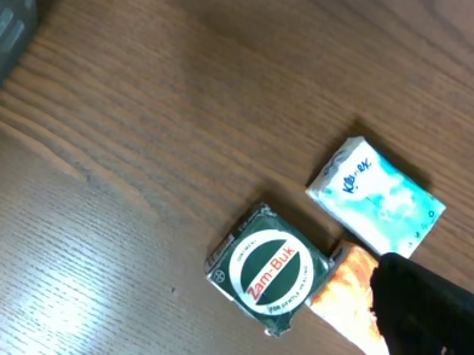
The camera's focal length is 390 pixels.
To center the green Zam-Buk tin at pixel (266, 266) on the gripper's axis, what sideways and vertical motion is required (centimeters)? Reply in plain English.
Shift 5.8 centimetres right and 11.9 centimetres down.

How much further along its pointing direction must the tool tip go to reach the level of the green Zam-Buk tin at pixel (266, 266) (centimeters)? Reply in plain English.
12.6 centimetres or so.

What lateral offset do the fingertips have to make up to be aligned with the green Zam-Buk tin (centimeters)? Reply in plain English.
My estimate is 5.8 centimetres right.

